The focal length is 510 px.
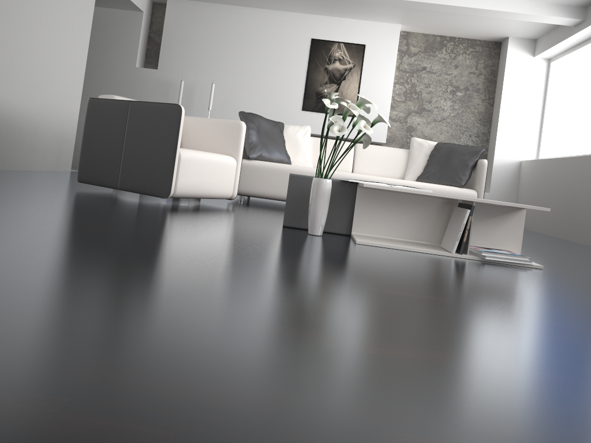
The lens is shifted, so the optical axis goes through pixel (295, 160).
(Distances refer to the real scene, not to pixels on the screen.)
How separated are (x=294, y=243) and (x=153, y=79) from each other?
5.34 meters

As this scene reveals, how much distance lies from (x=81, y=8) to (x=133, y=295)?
5.07 m

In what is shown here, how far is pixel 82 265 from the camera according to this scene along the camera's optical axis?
1.39 m

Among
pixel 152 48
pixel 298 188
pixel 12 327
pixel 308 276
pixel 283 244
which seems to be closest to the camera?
pixel 12 327

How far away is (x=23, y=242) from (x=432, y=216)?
2.11 meters

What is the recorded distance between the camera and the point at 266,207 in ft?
13.8

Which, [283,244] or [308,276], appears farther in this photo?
[283,244]

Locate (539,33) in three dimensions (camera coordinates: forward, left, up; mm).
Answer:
(6525, -3139, 1629)

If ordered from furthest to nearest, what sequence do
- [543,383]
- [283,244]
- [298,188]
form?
[298,188], [283,244], [543,383]

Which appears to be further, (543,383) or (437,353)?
(437,353)

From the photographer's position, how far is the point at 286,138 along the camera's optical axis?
16.5 ft

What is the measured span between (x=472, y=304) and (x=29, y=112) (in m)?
4.50

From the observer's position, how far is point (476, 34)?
272 inches

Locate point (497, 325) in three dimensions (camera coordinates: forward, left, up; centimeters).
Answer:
(134, -53, -43)

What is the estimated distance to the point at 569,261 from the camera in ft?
10.4

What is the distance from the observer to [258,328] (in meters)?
1.04

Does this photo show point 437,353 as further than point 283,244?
No

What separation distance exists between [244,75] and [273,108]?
0.61 m

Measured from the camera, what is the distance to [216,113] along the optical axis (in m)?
7.02

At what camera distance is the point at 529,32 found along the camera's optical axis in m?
6.53

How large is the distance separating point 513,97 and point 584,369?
20.7 ft

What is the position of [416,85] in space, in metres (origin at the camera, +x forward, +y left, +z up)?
(7.15, -1.70, 1.05)

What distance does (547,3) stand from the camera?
18.0 ft
